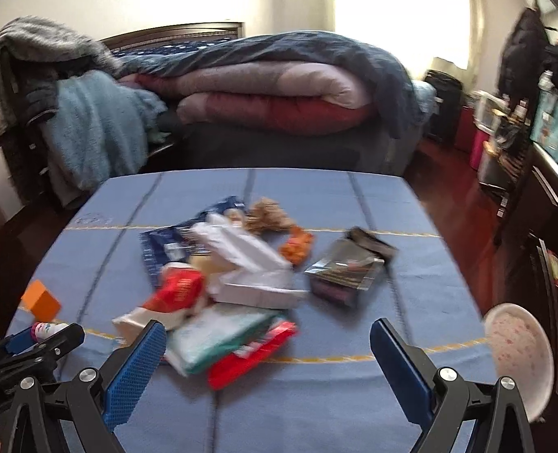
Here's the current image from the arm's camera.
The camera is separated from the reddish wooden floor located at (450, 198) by 134.8 centimeters.
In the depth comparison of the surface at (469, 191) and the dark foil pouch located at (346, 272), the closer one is the dark foil pouch located at (346, 272).
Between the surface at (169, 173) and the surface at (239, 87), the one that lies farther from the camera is the surface at (239, 87).
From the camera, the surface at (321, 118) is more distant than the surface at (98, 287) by 23.7 centimeters.
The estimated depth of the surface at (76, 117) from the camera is 41.9 centimeters.
